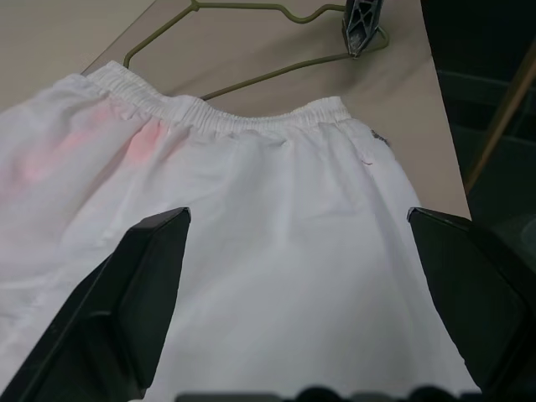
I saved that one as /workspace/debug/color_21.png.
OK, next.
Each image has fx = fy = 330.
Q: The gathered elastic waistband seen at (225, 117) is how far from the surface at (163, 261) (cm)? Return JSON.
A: {"estimate_cm": 19.9}
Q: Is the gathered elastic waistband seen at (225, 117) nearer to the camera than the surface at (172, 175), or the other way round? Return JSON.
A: {"estimate": "surface at (172, 175)"}
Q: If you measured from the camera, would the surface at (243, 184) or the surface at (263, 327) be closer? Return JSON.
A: {"estimate": "surface at (263, 327)"}
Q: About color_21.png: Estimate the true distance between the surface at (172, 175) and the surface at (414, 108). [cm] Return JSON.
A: {"estimate_cm": 20.1}
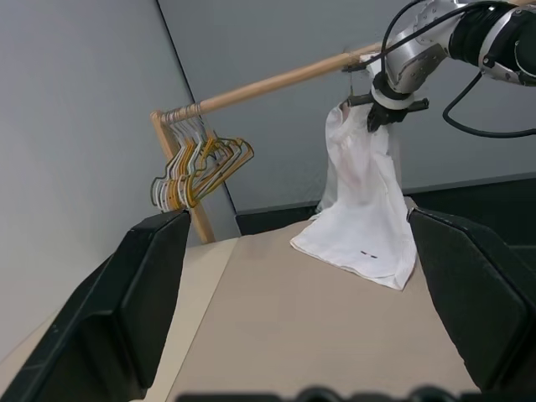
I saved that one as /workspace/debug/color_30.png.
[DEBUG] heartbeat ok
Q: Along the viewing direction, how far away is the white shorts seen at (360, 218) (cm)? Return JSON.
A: {"estimate_cm": 64.2}
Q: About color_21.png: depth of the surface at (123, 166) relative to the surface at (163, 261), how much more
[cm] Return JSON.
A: {"estimate_cm": 15.7}
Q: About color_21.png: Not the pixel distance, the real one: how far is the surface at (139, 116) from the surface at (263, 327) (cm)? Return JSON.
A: {"estimate_cm": 20.2}
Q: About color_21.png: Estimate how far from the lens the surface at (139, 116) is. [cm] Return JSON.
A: {"estimate_cm": 27.2}
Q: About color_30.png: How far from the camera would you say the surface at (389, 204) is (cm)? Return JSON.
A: {"estimate_cm": 53.3}
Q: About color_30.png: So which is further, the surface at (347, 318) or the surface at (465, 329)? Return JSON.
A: {"estimate": "surface at (347, 318)"}
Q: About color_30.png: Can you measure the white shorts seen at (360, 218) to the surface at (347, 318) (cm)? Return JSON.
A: {"estimate_cm": 26.0}
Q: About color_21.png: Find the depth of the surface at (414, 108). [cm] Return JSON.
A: {"estimate_cm": 27.3}
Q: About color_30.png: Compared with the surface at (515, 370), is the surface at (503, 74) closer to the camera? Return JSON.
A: {"estimate": false}
